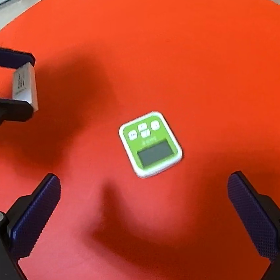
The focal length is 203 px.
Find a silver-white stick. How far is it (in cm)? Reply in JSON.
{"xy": [24, 83], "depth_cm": 14.5}
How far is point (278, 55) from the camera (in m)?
0.205
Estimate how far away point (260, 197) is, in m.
0.081
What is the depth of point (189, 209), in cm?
13.9
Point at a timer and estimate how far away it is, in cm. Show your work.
Pixel: (150, 145)
Edges: (127, 154), (173, 134)
Size in the image = √((173 − 127)² + (154 − 134)²) = 50 px
Physical size ≈ 4.0 cm
Distance = focal length × physical size ÷ size in the image = 203 × 4.0 ÷ 50 = 16.2 cm
